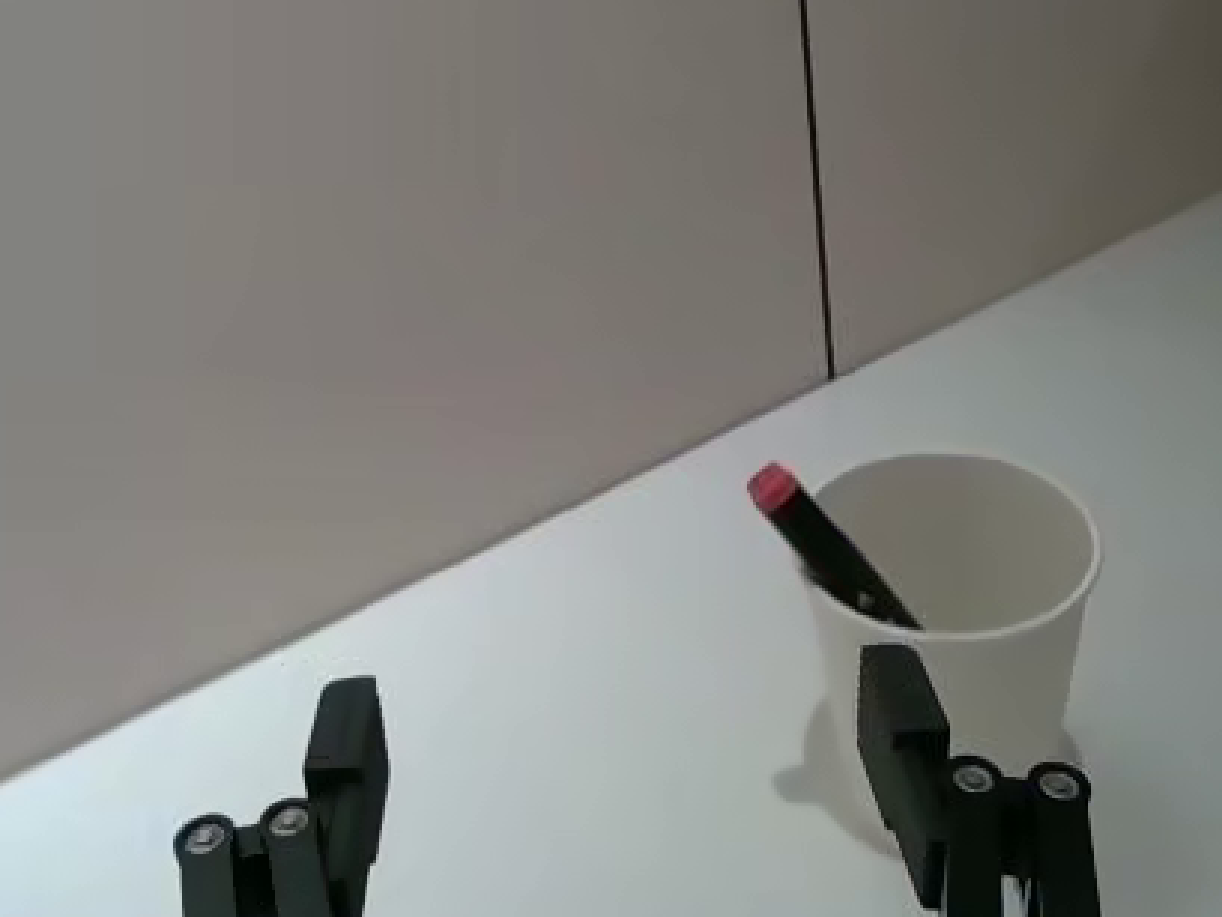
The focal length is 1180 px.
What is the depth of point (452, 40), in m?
0.464
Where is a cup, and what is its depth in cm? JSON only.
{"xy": [990, 551], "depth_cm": 37.3}
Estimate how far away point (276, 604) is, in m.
0.506
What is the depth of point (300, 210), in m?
0.455
